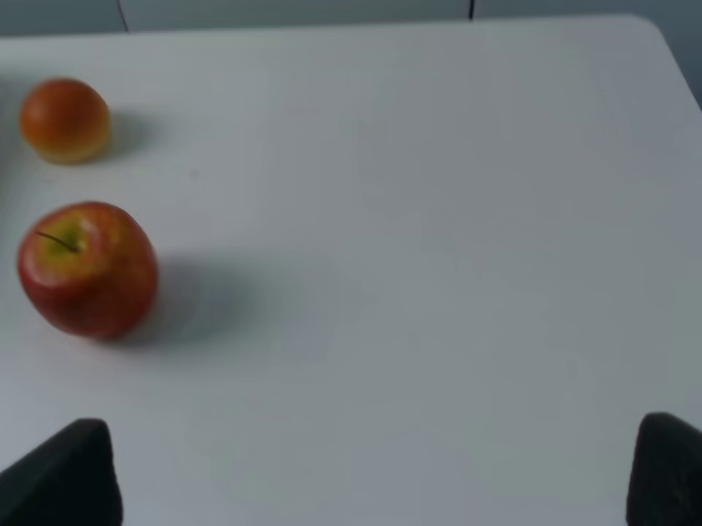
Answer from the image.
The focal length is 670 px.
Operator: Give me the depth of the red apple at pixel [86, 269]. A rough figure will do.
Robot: 39 centimeters
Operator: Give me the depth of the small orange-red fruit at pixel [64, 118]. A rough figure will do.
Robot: 49 centimeters
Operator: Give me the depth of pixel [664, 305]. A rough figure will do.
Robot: 44 centimeters
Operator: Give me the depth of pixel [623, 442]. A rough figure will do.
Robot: 38 centimeters
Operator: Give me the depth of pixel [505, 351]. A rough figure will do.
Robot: 42 centimeters
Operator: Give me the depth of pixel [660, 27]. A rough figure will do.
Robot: 70 centimeters
